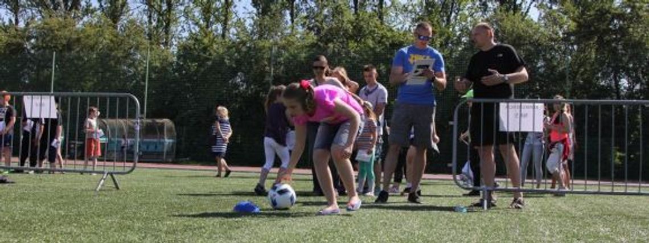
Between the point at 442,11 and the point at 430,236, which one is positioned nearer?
the point at 430,236

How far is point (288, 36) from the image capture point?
31.6m

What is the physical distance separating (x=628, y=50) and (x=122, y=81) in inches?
671

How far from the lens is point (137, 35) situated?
111 ft

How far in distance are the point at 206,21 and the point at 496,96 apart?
1453 inches

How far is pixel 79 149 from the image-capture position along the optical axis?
64.3 ft

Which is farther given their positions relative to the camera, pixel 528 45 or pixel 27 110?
pixel 528 45

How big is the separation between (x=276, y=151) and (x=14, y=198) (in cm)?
332

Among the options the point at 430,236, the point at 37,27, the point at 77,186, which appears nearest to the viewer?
the point at 430,236

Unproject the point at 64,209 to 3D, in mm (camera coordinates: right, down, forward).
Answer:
(-2065, 700, 5633)

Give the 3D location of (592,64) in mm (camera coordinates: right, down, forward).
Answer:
(8624, -1833, 22875)

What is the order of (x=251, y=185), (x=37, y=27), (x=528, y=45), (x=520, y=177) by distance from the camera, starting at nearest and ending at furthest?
(x=520, y=177) → (x=251, y=185) → (x=528, y=45) → (x=37, y=27)

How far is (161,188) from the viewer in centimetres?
898

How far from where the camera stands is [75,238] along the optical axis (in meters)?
4.02

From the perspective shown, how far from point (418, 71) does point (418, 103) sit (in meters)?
0.31

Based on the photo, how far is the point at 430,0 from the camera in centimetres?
3894

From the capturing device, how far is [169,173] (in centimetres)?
1521

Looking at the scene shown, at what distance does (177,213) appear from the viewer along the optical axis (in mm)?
5527

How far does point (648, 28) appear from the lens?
22891mm

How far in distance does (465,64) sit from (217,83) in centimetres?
866

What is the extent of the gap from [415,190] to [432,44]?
21835mm

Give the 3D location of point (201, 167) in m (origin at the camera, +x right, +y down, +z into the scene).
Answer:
(-3.65, 1.37, 21.03)

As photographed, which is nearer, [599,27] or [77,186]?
[77,186]
